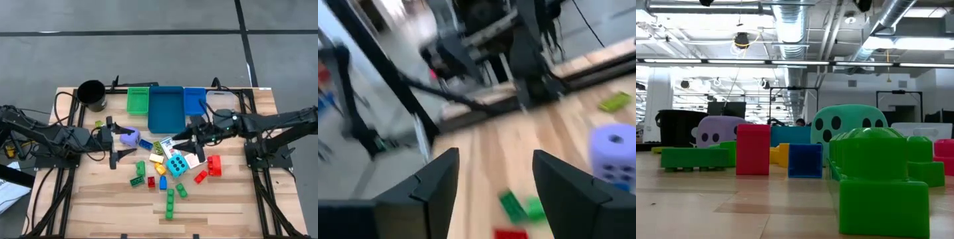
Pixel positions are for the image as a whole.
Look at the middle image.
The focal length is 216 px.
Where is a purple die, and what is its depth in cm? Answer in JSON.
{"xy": [617, 156], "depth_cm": 34.0}
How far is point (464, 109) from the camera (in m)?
0.75
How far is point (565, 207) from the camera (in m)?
0.07
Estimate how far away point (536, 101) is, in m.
0.63
